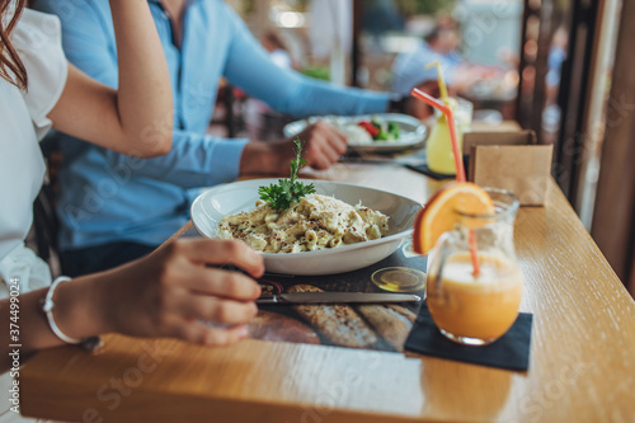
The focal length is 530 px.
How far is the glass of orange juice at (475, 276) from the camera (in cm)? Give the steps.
Edges: (485, 188), (484, 345)
Physical size ≈ 19.8 cm
Size in pixels = sqrt((485 - 484)^2 + (345 - 188)^2) = 157 px
Depth = focal length * physical size / size in pixels = 530 * 19.8 / 157 = 66.8 cm
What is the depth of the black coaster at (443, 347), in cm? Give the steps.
Edges: (409, 331), (530, 343)
Physical size ≈ 15.5 cm
Size in pixels = sqrt((530 - 409)^2 + (343 - 331)^2) = 122 px
Depth = focal length * physical size / size in pixels = 530 * 15.5 / 122 = 67.3 cm
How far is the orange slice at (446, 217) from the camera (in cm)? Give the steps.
Edges: (412, 246), (490, 197)
Physical size ≈ 11.7 cm
Size in pixels = sqrt((490 - 412)^2 + (246 - 197)^2) = 92 px
Depth = focal length * physical size / size in pixels = 530 * 11.7 / 92 = 67.4 cm
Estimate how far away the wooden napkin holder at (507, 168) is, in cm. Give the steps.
Edges: (463, 153), (552, 153)
Physical size ≈ 21.3 cm
Size in pixels = 552 - 463 = 89 px
Depth = focal length * physical size / size in pixels = 530 * 21.3 / 89 = 126.8 cm
